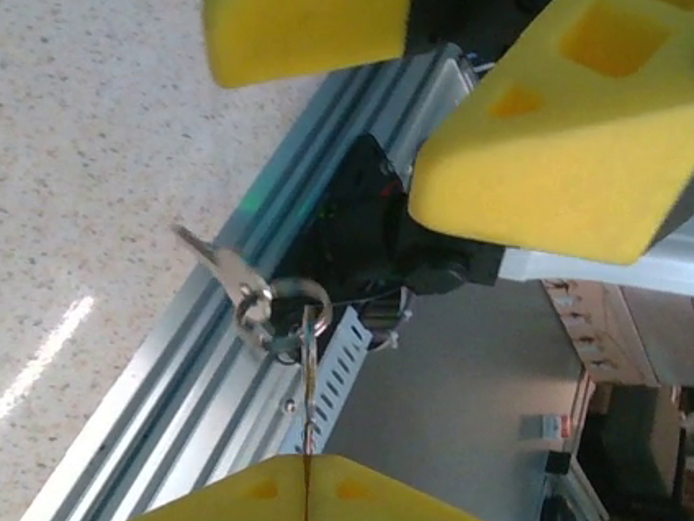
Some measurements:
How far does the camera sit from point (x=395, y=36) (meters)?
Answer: 0.144 m
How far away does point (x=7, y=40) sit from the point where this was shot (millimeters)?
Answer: 311 mm
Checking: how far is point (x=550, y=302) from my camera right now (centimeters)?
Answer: 84.6 cm
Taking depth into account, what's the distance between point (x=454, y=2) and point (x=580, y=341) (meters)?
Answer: 0.799 m
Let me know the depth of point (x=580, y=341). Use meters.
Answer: 0.883 m
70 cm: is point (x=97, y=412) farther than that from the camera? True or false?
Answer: False
